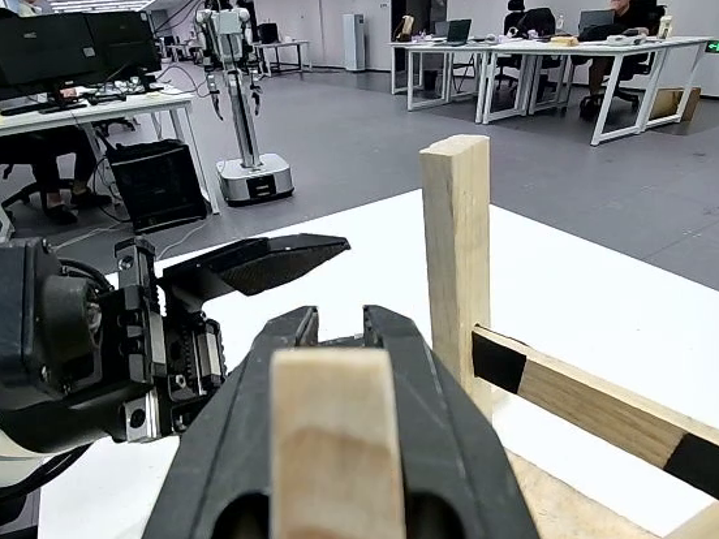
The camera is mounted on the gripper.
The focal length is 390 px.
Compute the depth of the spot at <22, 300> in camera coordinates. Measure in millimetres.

139 mm

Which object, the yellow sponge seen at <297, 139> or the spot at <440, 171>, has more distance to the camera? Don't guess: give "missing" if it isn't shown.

missing

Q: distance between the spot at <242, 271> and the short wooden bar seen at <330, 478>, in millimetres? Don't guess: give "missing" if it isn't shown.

154 mm

